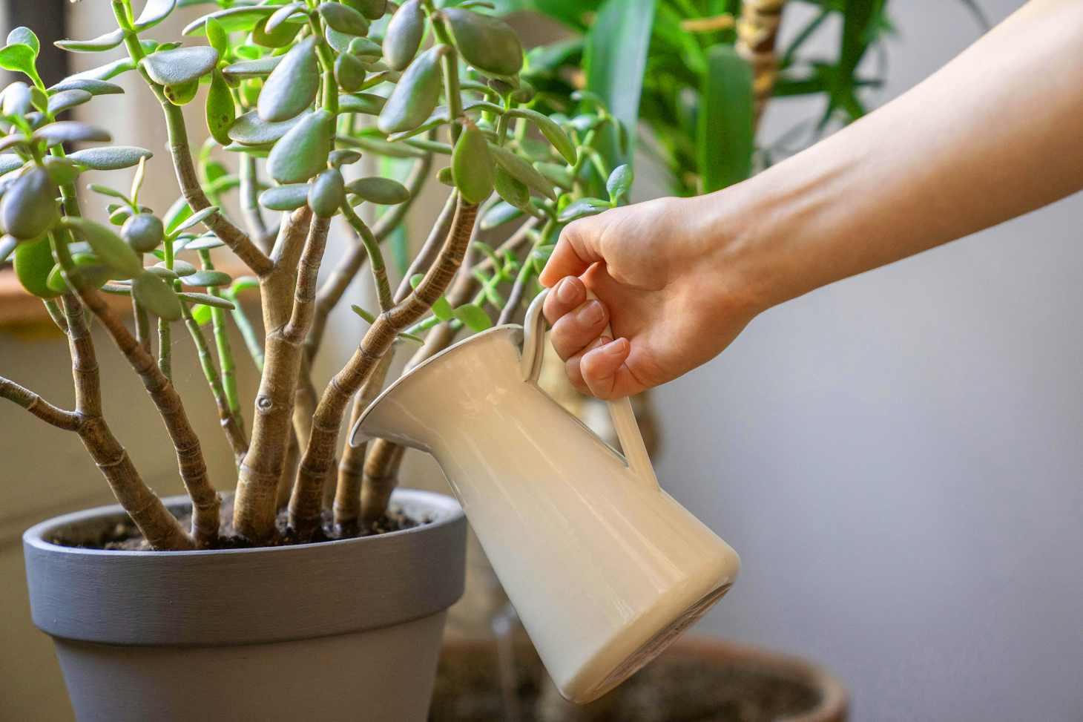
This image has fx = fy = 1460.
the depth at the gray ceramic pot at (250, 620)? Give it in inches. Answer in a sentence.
The depth of the gray ceramic pot at (250, 620) is 26.7 in.
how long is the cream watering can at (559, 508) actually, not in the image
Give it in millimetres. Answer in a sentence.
At its longest, the cream watering can at (559, 508) measures roughly 168 mm.
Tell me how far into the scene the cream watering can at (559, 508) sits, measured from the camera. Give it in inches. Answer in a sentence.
From where the picture was taken, the cream watering can at (559, 508) is about 25.9 in away.
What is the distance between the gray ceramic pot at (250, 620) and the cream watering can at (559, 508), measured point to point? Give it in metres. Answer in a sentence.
Measured point to point, the gray ceramic pot at (250, 620) and the cream watering can at (559, 508) are 0.154 m apart.
